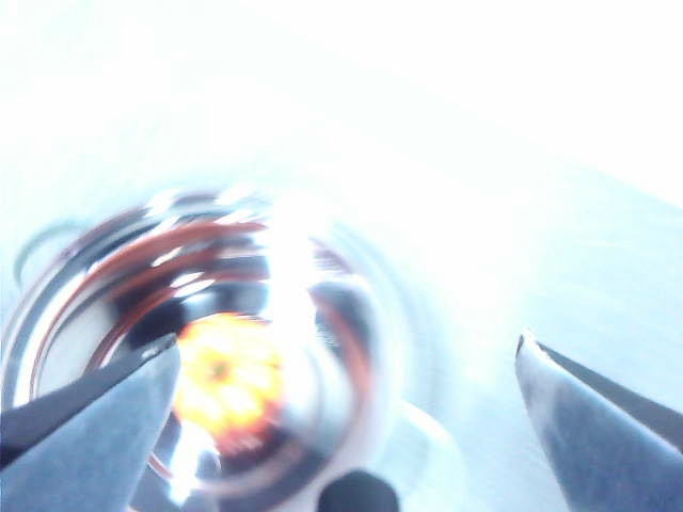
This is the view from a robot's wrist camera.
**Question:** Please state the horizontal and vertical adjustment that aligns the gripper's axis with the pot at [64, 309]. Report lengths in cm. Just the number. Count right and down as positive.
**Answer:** (-17.8, 6.9)

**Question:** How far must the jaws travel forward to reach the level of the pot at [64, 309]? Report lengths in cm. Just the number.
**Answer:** 15.4

